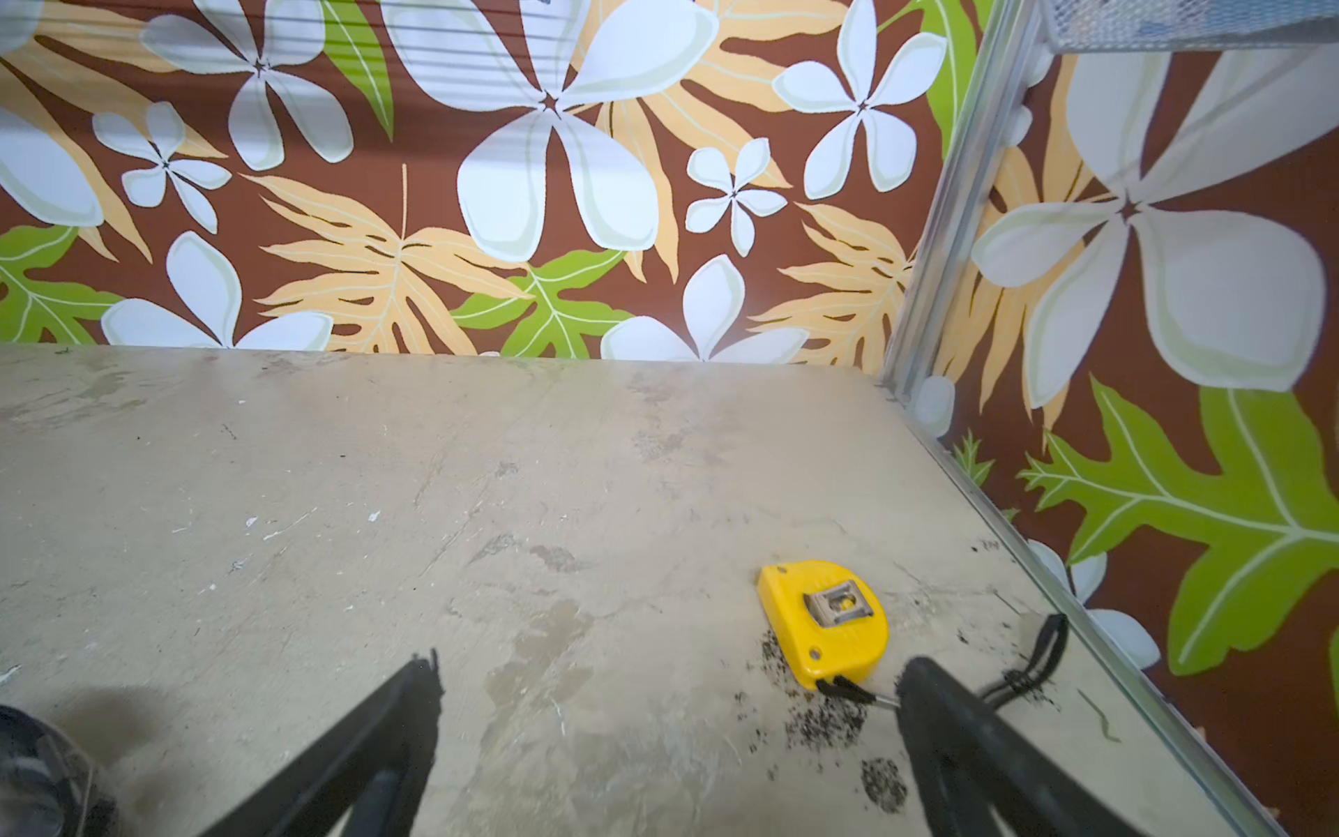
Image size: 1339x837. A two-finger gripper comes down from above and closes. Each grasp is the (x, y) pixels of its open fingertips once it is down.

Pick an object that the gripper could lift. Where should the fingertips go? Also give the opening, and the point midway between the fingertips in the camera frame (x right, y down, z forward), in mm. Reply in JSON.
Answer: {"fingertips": [[736, 586], [903, 670]], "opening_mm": 88, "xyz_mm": [77, 102, 247]}

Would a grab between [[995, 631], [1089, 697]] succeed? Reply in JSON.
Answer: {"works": true}

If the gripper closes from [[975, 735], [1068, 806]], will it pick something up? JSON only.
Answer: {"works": false, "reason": "misses"}

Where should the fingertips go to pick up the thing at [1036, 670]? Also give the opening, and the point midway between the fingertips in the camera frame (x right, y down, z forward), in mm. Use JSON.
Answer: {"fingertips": [[982, 617], [1107, 714]], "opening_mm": 58, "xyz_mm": [190, 116, 238]}

